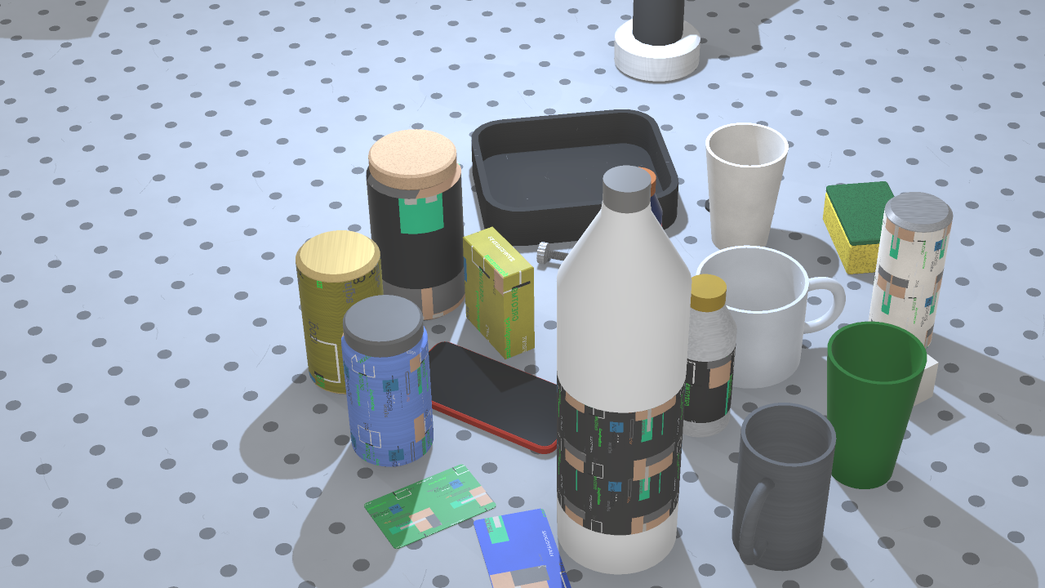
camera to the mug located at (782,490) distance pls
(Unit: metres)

1.15 metres.

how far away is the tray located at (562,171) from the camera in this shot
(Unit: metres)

1.61 metres.

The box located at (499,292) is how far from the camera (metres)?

1.36 metres.

